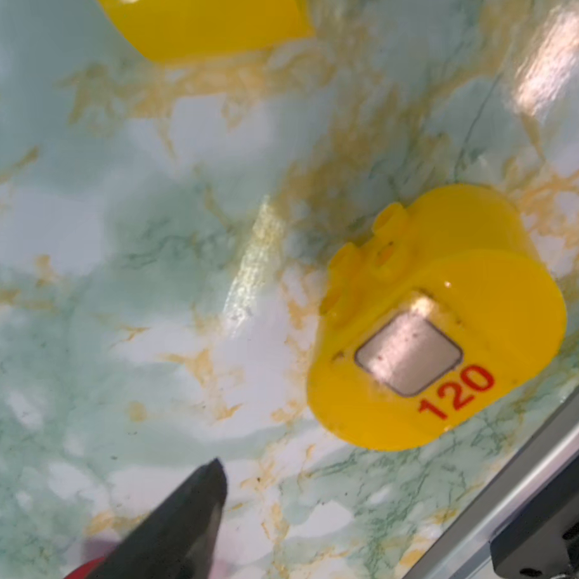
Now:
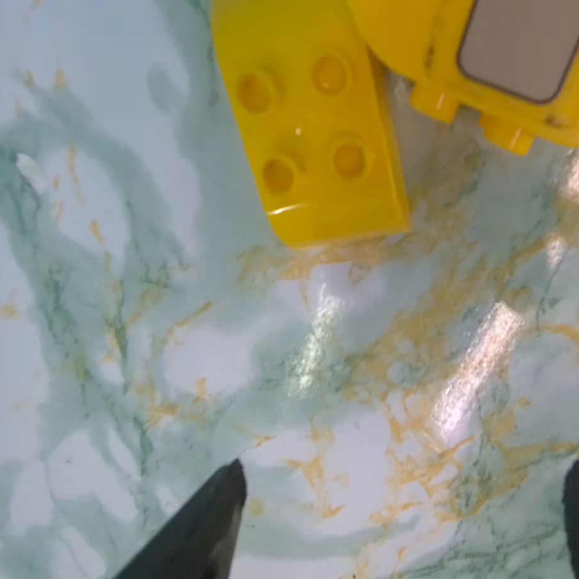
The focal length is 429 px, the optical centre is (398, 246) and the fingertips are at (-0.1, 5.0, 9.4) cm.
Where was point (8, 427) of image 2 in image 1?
out of view
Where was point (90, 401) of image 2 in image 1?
out of view
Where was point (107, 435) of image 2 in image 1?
out of view
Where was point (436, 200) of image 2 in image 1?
[333, 6]
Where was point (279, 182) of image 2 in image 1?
out of view
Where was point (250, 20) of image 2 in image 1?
out of view
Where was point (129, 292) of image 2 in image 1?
out of view
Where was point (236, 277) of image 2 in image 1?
[68, 112]
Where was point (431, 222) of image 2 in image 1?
[327, 39]
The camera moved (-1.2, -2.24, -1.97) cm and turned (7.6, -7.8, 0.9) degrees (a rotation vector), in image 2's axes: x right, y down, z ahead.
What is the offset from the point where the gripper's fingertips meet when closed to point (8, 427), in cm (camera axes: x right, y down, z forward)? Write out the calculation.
Match in image 1: out of view, so can't triangulate
Estimated depth ≈ 16.1 cm
Right of the camera ≈ -14.8 cm
Down from the camera ≈ 6.4 cm
Offset = (right, down, depth) - fingertips = (-14.8, 6.4, 16.1) - (-0.1, 5.0, 9.4) = (-14.7, 1.4, 6.7) cm
Would the fingertips close on that exact spot? no
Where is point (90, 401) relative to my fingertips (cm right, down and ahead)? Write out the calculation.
Match in image 1: out of view, so can't triangulate
Estimated depth ≈ 15.2 cm
Right of the camera ≈ -11.0 cm
Down from the camera ≈ 5.2 cm
Offset = (right, down, depth) - fingertips = (-11.0, 5.2, 15.2) - (-0.1, 5.0, 9.4) = (-10.9, 0.2, 5.8) cm
Would the fingertips close on that exact spot? no
